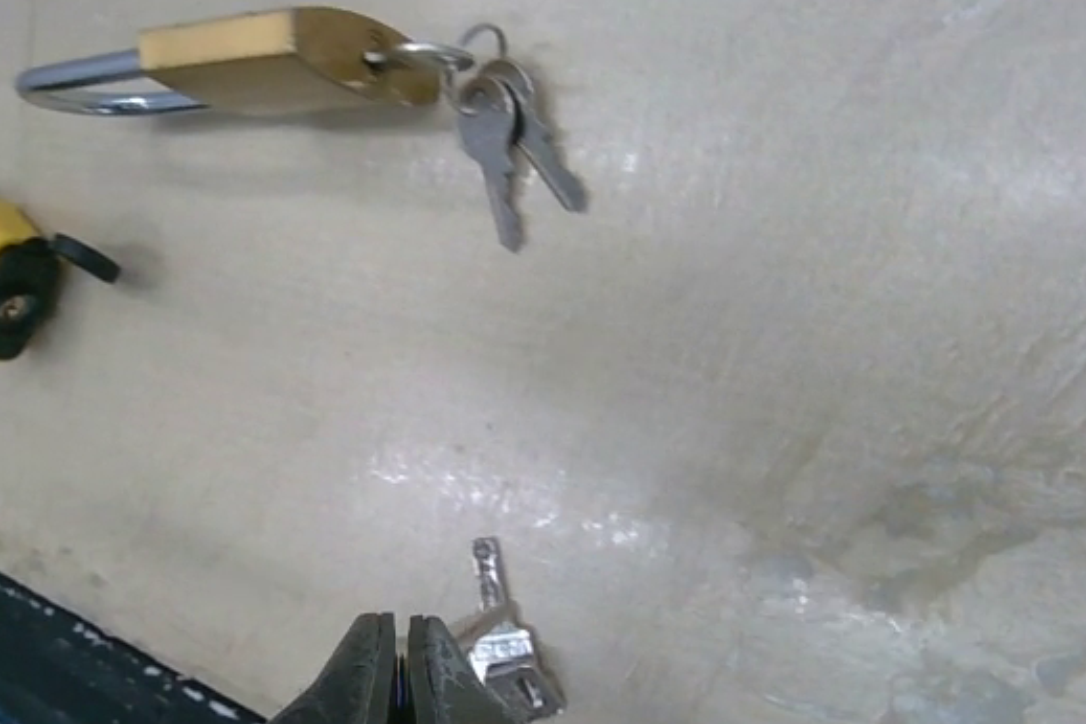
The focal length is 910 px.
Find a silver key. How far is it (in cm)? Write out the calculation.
Position in the image: (482, 99)
Endpoints: (484, 79), (494, 221)
Size in the image = sqrt((494 - 484)^2 + (221 - 79)^2) = 142 px
True size: about 3.2 cm
Distance from the camera = focal length * true size / size in the image = 910 * 3.2 / 142 = 20.5 cm
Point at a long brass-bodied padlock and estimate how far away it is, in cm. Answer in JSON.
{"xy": [291, 61], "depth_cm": 18.5}
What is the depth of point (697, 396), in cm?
20.4
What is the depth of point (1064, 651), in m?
0.175
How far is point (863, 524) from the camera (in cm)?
19.0
